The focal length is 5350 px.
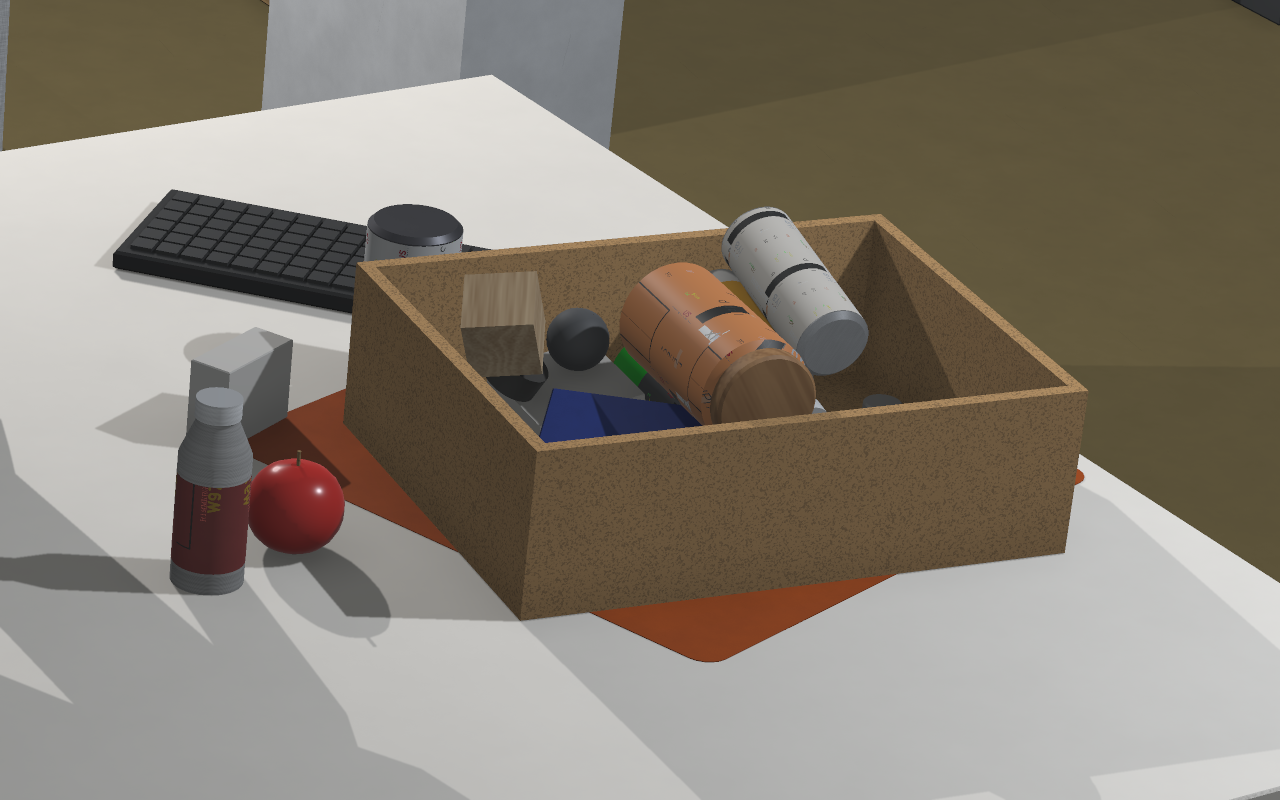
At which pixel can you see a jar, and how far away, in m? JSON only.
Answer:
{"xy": [712, 349], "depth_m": 3.472}

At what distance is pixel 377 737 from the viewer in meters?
3.255

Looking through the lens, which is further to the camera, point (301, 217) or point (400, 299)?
point (301, 217)

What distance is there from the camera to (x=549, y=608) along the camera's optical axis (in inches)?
134.60

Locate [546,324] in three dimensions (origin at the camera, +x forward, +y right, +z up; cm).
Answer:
(368.0, -6.4, 5.2)

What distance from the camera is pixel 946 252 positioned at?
580.3 cm

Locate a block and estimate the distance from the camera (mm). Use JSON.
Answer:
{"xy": [503, 323], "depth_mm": 3520}

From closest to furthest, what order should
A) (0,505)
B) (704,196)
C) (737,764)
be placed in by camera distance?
(737,764), (0,505), (704,196)

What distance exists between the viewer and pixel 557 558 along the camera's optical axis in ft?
11.171

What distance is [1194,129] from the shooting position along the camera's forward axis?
6.211 m

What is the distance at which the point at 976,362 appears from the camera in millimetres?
3646

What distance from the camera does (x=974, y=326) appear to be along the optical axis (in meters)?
3.644

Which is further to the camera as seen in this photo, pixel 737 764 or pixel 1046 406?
pixel 1046 406

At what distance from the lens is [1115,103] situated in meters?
6.262

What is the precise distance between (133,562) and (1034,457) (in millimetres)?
598

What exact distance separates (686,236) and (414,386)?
0.879 feet

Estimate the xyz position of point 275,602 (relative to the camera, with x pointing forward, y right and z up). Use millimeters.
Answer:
(3404, -232, -129)

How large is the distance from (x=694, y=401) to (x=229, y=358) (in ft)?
1.089

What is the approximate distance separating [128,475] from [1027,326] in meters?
2.226
